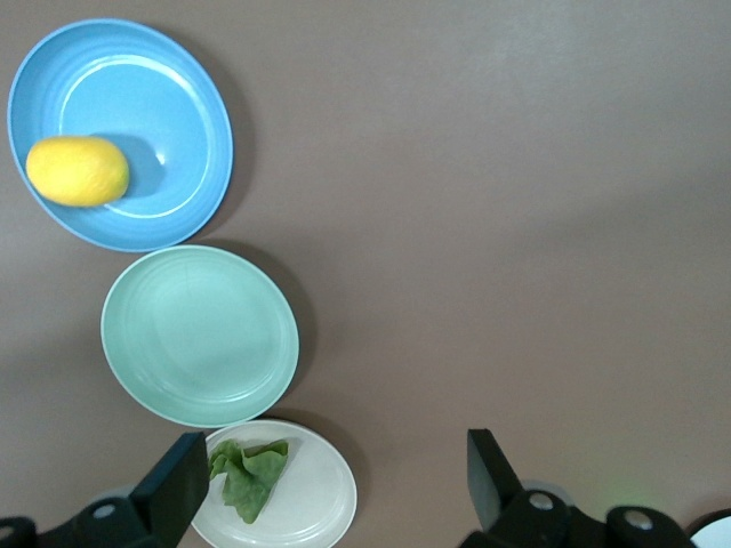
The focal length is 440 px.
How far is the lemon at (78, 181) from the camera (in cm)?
38.5
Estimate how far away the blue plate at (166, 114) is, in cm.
41.1
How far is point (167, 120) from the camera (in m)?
0.41
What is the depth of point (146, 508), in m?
0.11
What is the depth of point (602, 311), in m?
0.45
